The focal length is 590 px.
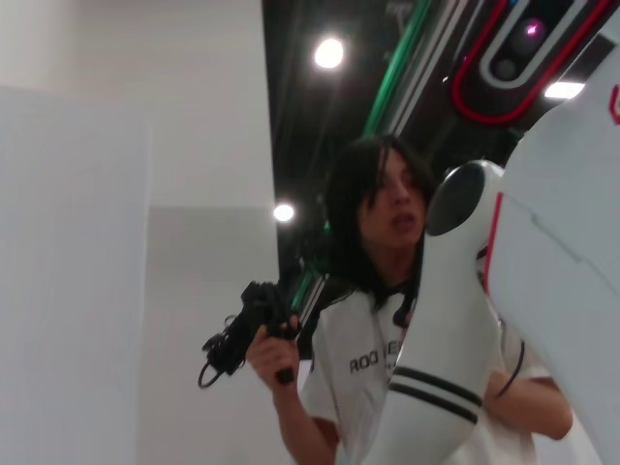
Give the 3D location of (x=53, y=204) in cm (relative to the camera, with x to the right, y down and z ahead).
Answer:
(-37.0, -4.5, 88.2)

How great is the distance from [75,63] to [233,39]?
2.115 ft

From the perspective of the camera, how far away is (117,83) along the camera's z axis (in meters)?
2.340

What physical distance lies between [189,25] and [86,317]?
199.1cm

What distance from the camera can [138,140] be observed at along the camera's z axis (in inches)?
38.35

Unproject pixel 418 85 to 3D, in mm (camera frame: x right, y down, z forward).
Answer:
(655, -852, 3365)

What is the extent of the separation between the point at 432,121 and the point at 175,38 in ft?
7.263

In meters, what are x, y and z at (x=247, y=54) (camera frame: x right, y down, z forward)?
(-0.233, -0.752, 2.463)

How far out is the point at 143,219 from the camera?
910 millimetres

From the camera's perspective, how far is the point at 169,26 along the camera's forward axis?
250.8cm

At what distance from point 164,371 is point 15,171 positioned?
1.004 metres

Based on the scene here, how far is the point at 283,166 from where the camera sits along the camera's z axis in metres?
4.665

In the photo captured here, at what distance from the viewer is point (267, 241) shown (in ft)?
6.594

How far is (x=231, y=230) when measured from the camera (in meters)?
2.036

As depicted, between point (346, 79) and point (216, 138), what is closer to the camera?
point (216, 138)

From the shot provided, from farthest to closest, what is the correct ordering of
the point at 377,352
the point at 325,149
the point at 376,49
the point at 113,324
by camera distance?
the point at 325,149 → the point at 376,49 → the point at 377,352 → the point at 113,324

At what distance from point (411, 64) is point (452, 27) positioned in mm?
330

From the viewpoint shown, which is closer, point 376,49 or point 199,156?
point 199,156

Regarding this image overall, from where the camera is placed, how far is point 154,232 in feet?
6.687

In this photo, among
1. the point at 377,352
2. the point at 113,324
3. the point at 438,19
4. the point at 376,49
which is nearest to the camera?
the point at 113,324

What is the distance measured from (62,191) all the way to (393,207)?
542 millimetres

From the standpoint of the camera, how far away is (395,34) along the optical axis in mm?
3705

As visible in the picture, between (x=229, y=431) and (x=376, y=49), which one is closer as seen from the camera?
(x=229, y=431)
